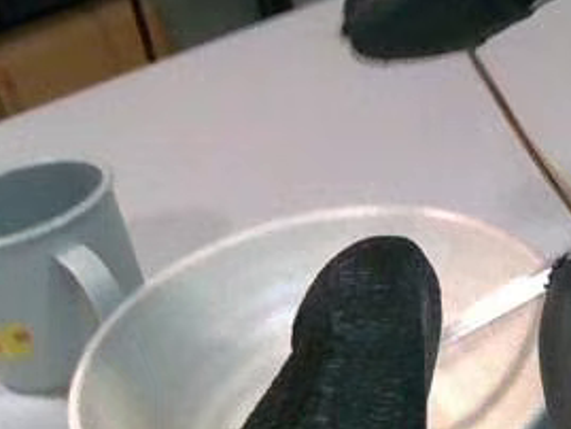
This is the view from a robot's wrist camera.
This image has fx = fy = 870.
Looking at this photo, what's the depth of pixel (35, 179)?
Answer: around 42 centimeters
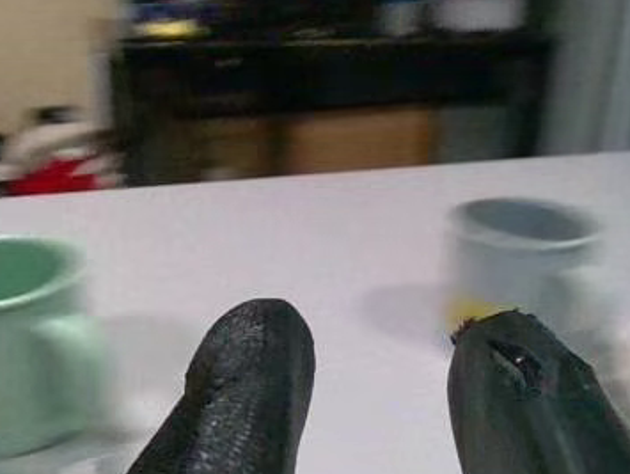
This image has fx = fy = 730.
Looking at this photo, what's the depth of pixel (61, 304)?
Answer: around 31 centimeters
